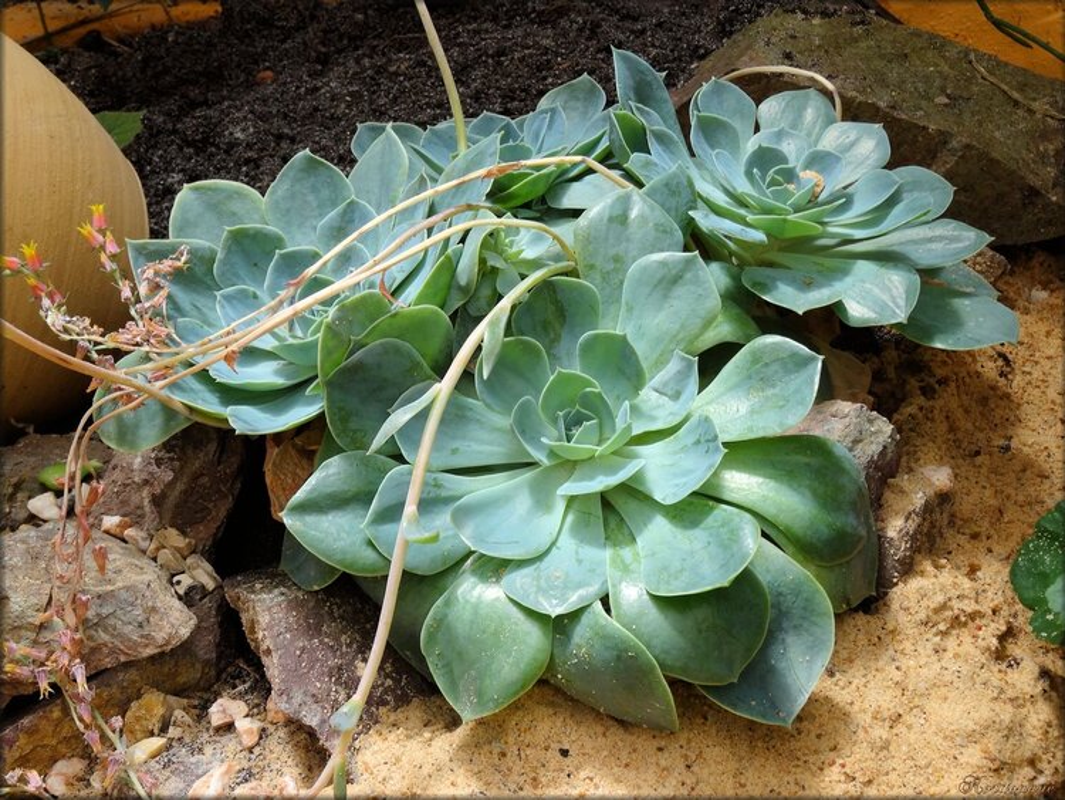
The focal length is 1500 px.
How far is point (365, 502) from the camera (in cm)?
54.3
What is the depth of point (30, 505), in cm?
59.8
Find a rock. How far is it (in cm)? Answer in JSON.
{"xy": [318, 648], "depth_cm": 55.1}
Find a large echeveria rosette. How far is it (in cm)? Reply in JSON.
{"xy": [608, 499], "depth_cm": 54.8}
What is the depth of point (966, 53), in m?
0.733
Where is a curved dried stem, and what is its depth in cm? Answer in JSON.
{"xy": [797, 73], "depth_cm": 66.5}
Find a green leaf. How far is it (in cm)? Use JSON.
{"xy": [783, 645], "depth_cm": 51.2}
